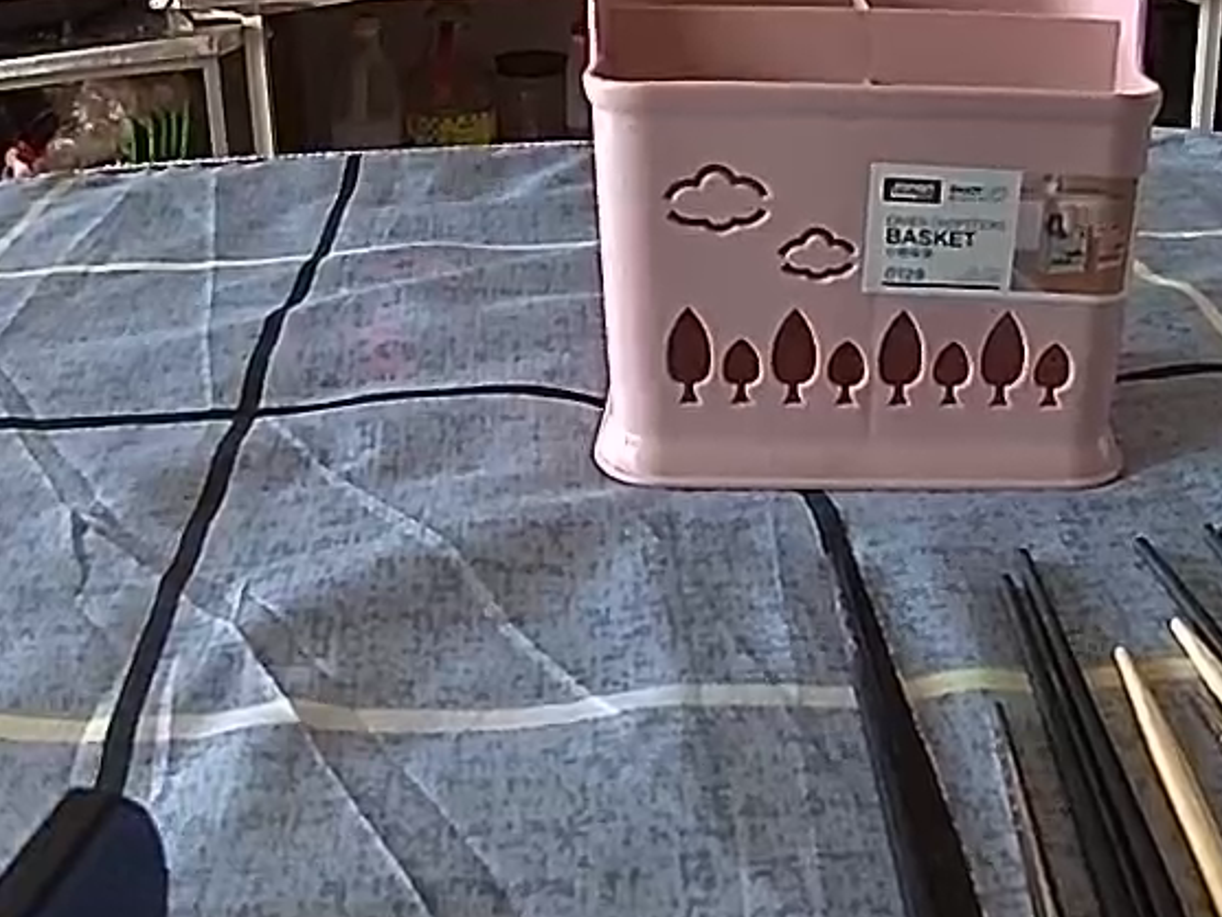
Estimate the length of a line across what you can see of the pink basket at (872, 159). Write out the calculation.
Actual span ~ 13.7 cm
Edge pixels: (600, 208), (1135, 208)
Span in pixels = 1135 - 600 = 535 px
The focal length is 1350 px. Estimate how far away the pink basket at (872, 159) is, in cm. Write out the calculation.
Distance = focal length * actual span / span in pixels = 1350 * 13.7 / 535 = 34.6 cm
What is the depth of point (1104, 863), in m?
0.226
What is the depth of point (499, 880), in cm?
22.6
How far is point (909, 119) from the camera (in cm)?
32.2
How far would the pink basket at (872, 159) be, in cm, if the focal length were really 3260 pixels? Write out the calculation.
Distance = focal length * actual span / span in pixels = 3260 * 13.7 / 535 = 83.5 cm
